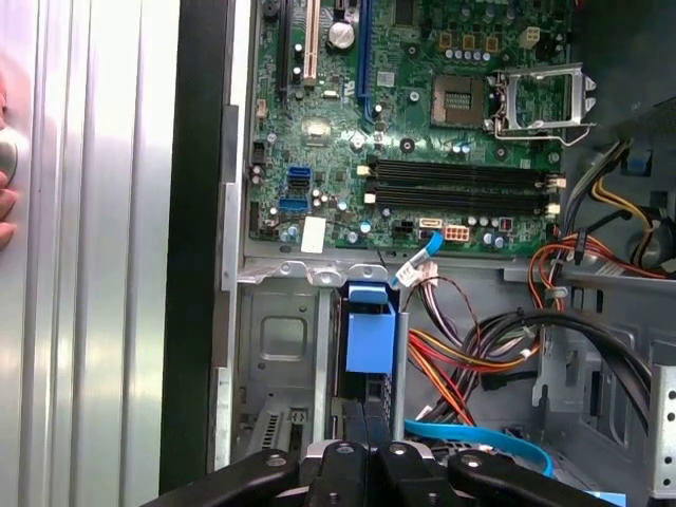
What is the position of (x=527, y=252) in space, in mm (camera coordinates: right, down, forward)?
(153, -5, 337)

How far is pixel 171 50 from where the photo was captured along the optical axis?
13.18 inches

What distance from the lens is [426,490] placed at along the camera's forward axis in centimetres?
9.1

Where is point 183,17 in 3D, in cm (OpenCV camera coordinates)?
(-6.2, -9.6, 16.5)

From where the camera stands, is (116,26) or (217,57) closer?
(217,57)

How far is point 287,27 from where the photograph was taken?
1.041 ft

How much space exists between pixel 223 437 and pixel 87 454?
24.3 centimetres

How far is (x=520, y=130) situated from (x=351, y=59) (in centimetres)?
14.6

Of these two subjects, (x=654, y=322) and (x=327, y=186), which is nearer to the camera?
(x=654, y=322)

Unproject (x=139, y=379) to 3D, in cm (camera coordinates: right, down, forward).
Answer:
(-16.3, 9.9, 34.1)

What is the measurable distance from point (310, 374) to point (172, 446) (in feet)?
0.600

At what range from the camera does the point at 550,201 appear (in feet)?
1.040

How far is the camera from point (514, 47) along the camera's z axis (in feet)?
1.088

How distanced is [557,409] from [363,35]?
314 mm

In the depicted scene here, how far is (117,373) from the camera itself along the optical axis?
1.114ft

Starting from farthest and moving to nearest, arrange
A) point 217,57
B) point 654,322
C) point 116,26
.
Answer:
point 116,26 > point 654,322 > point 217,57

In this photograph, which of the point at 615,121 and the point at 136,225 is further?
the point at 136,225

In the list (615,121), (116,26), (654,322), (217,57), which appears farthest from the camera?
(116,26)

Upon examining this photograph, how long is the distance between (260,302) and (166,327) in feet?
0.572

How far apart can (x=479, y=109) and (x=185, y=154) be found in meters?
0.251

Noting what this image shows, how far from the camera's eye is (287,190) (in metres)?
0.324

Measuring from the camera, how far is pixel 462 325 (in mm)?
345

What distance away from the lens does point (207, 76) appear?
0.167 metres
